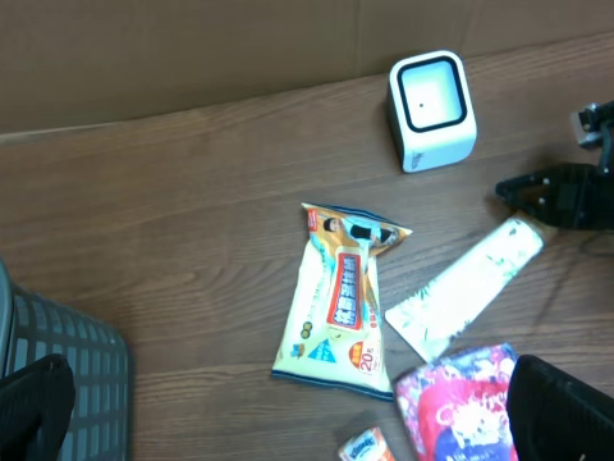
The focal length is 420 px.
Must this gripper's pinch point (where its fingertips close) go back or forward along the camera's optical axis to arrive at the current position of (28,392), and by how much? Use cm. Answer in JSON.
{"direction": "back", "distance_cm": 1.8}

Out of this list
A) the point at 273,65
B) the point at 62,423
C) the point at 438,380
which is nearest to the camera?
the point at 62,423

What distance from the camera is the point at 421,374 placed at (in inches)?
17.46

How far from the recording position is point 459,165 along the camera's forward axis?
56.3cm

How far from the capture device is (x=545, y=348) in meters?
0.485

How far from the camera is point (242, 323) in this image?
20.63 inches

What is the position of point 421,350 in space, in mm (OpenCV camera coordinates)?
(132, 139, 490)

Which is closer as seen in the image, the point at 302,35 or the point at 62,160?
the point at 302,35

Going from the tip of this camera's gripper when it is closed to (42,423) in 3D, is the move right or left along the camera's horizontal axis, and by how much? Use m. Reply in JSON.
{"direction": "left", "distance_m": 0.048}

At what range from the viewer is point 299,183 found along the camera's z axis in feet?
1.894

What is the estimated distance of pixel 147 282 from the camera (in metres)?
0.552

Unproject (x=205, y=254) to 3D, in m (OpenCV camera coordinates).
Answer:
(-0.138, 0.032, 0.557)

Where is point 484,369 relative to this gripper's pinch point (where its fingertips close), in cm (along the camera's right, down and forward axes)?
(18.7, 10.8, 33.8)

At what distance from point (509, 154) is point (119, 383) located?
0.562 m

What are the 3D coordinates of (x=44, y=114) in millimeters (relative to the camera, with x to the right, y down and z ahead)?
(-427, -188, 646)

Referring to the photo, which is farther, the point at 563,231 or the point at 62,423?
the point at 563,231

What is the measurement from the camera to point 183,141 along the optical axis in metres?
0.616

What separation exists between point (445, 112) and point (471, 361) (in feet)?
0.947

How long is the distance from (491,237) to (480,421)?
0.707 feet

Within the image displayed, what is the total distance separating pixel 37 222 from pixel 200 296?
0.287m

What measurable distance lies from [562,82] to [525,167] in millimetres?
142

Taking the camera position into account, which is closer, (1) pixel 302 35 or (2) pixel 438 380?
(2) pixel 438 380

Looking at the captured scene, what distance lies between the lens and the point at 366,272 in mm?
485

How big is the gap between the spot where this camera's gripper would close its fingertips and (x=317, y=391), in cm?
42.7

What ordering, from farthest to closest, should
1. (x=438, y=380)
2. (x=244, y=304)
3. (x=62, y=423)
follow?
1. (x=244, y=304)
2. (x=438, y=380)
3. (x=62, y=423)

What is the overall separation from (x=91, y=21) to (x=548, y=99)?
23.64 inches

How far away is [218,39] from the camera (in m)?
0.528
